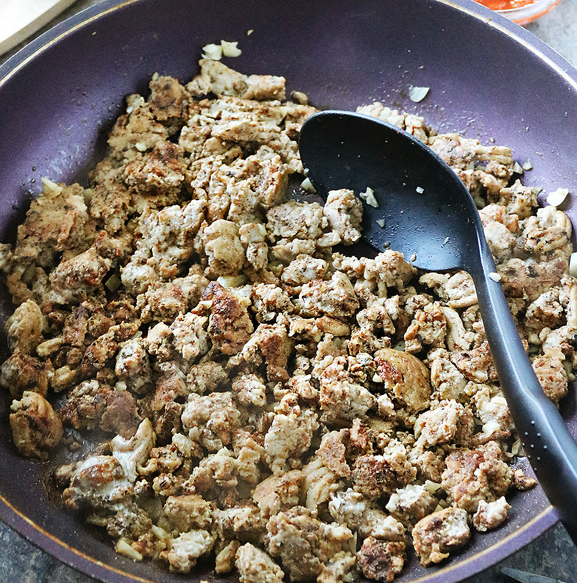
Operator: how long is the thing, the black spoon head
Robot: 9.6 cm
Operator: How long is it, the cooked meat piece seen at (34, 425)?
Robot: 2.7 cm
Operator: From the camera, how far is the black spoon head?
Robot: 38.3 cm
